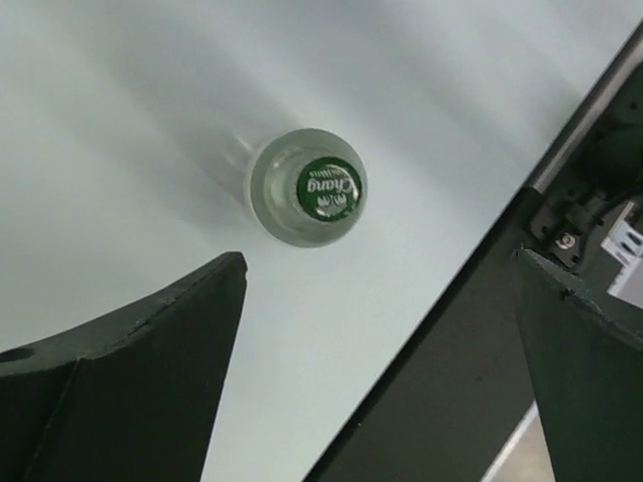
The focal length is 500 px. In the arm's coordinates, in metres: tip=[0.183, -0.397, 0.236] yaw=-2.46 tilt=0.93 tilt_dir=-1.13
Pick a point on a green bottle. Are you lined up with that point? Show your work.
Green bottle: pixel (306, 185)
Going straight down, the gripper lands at: (326, 243)
Gap right in the picture ≈ -0.013 m
Gap up in the picture ≈ 0.026 m
Picture right, in the arm's axes = (cos(yaw), sin(yaw)) = (cos(-2.46), sin(-2.46)) = (-0.777, -0.630)
Picture up, in the arm's axes = (-sin(yaw), cos(yaw)) = (0.630, -0.777)
Move = gap right * picture right + gap up * picture up = -0.013 * (-0.777, -0.630) + 0.026 * (0.630, -0.777) = (0.026, -0.012) m
Goal = tip + move = (0.183, -0.397) + (0.026, -0.012) = (0.209, -0.409) m
Length of the move = sqrt(0.026^2 + (-0.012)^2) = 0.029 m
Lined up (within 0.02 m)? 0.029 >= 0.02, so no
